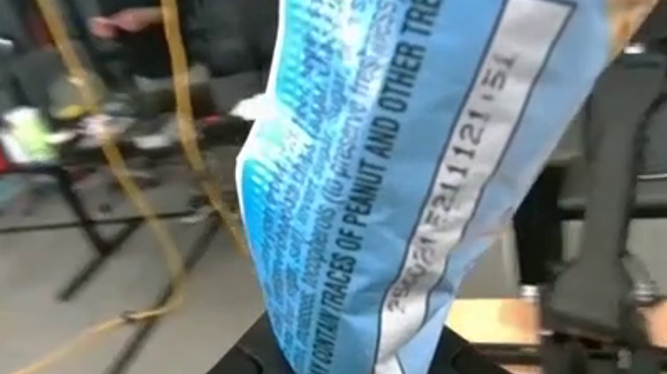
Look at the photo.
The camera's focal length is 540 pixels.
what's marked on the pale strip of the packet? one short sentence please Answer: it has a dotted, printed code of mostly numbers on it.
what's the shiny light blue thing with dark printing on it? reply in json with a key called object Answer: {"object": "food wrapper"}
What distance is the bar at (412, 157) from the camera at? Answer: 64 millimeters
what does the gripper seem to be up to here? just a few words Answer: holding up a packaged snack
